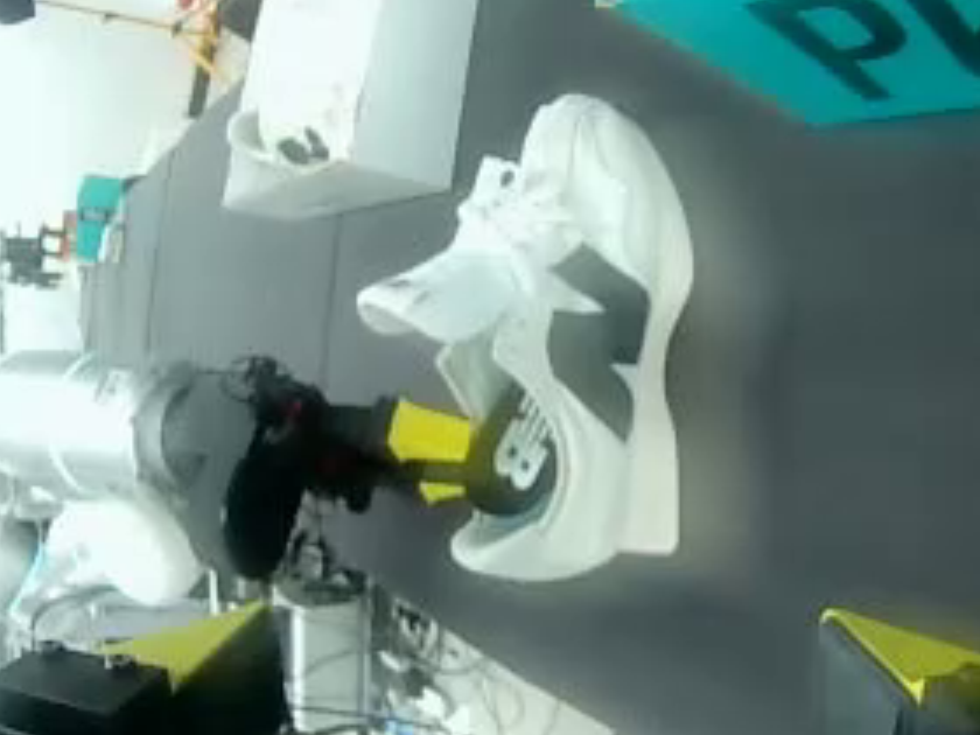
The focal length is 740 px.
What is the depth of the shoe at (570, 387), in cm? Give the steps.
Real size ~ 24.1 cm
Edges: (483, 163), (634, 551)
Size in the image = sqrt((634 - 483)**2 + (551 - 163)**2) = 416 px
Depth = focal length * real size / size in the image = 740 * 24.1 / 416 = 42.9 cm
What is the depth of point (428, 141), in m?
0.599
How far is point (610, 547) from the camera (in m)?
0.406
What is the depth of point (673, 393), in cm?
42.4
